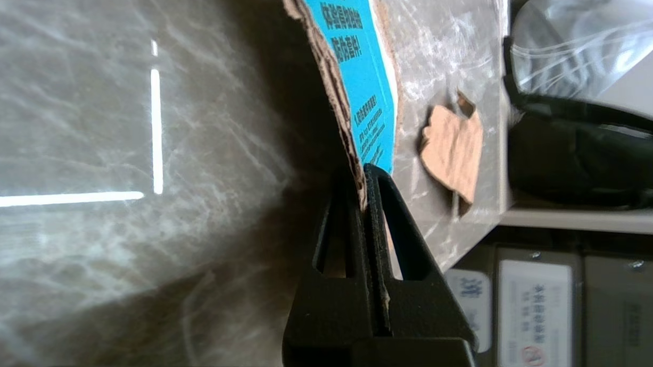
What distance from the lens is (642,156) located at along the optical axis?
53.2 centimetres

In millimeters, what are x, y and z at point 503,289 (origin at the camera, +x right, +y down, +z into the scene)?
(302, 181, 584)

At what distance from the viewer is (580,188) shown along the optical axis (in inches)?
22.57

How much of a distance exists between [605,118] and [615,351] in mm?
369

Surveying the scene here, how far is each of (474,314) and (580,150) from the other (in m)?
0.33

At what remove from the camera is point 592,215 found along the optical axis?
502mm

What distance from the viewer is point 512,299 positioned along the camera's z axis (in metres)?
0.58

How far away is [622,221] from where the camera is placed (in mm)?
476

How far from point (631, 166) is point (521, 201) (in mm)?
172

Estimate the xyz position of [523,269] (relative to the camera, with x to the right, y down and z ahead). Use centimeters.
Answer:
(32.7, 14.2, 56.6)

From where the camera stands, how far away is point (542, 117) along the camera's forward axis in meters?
0.62

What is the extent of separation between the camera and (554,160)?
1.970ft

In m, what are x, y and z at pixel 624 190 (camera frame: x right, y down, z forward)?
(0.462, 0.010, 0.529)

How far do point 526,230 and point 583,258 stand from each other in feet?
0.28

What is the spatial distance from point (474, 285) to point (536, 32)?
1.731 ft

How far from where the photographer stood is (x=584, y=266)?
52.5 centimetres

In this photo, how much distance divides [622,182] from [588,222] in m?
0.10

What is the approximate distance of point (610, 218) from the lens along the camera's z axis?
0.49m
